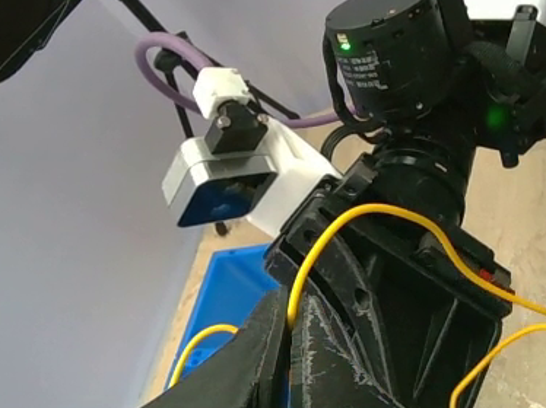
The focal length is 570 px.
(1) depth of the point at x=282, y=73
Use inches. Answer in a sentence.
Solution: Relative to the camera, the point at x=282, y=73 sits at a depth of 39.9 in.
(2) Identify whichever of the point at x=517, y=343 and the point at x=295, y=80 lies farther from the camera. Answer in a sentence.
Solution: Of the point at x=517, y=343 and the point at x=295, y=80, the camera is farther from the point at x=295, y=80.
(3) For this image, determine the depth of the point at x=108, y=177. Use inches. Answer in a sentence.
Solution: The z-distance from the camera to the point at x=108, y=177 is 36.9 in.
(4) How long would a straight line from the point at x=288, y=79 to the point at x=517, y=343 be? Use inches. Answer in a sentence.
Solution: The point at x=517, y=343 lies at a distance from the point at x=288, y=79 of about 24.8 in.
